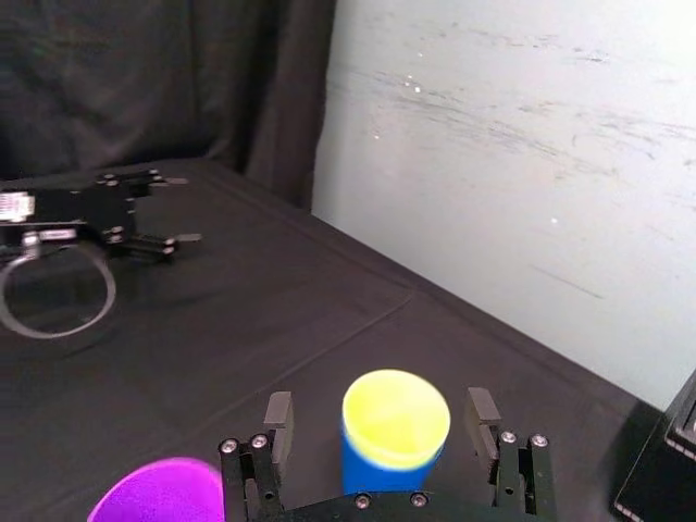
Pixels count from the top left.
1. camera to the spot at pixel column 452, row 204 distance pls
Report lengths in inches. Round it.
Approximately 32 in.
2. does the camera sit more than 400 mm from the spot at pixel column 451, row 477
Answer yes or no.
No.
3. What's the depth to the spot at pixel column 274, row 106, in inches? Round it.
Somewhere near 34 in.
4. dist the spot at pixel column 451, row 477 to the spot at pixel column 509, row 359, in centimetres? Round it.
Estimated: 16 cm.
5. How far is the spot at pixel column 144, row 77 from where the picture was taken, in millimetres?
It's 726 mm away.
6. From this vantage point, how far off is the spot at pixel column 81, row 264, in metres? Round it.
About 0.50 m from the camera.
